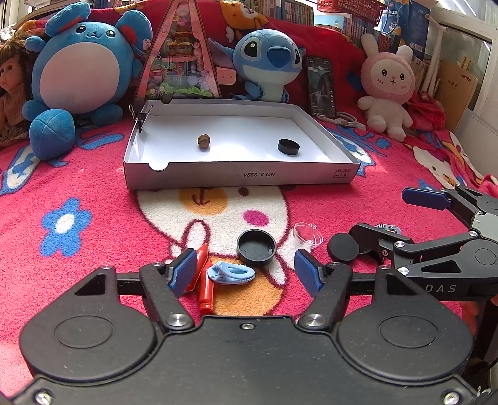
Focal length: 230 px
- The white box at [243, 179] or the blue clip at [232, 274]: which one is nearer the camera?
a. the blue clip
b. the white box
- a
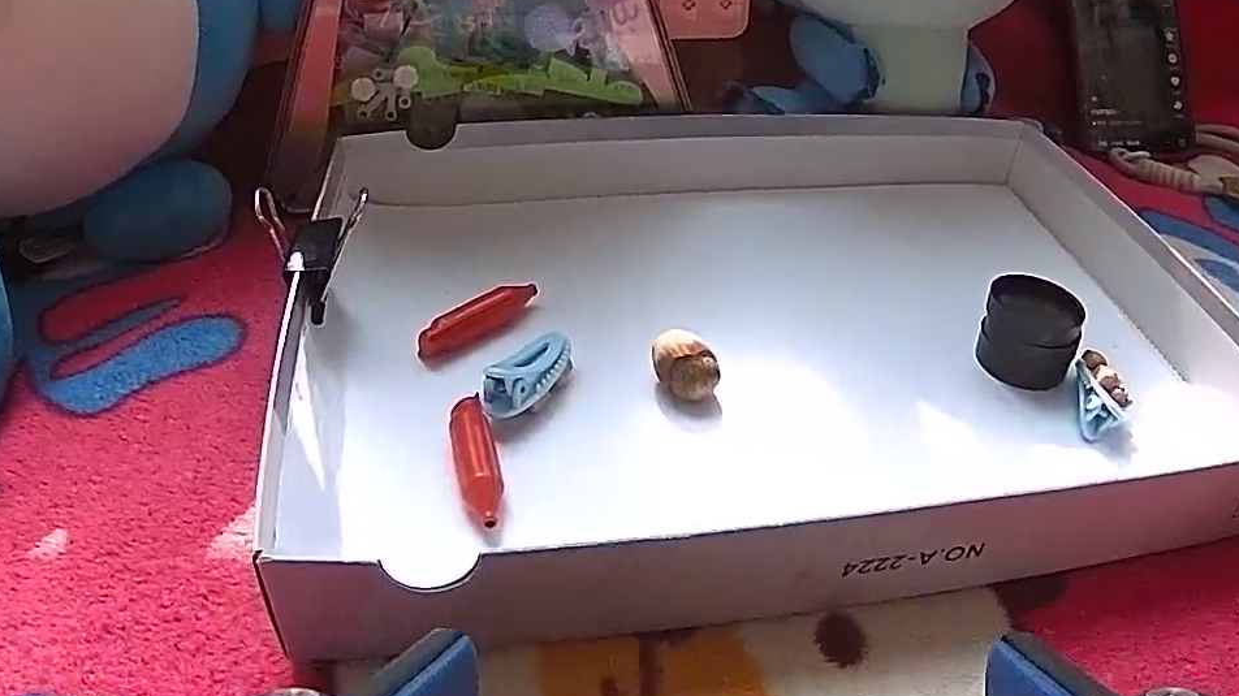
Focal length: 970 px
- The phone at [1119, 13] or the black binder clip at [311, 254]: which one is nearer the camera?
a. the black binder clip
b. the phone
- a
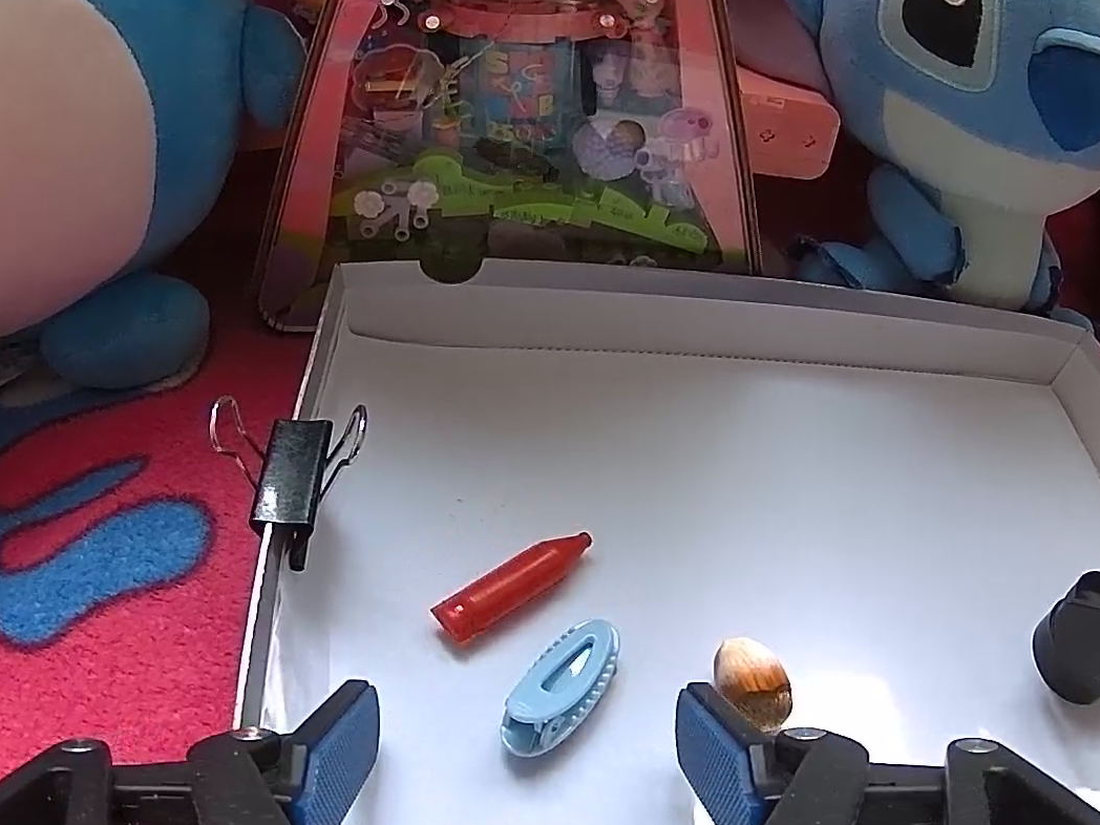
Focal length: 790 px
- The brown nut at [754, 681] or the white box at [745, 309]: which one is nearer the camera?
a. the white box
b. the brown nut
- b
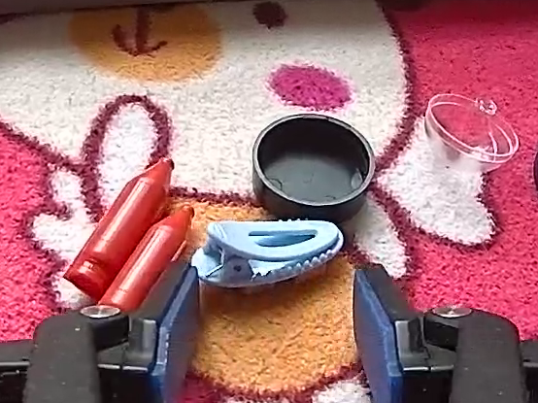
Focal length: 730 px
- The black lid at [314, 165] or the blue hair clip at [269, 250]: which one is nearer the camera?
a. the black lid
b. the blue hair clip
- b
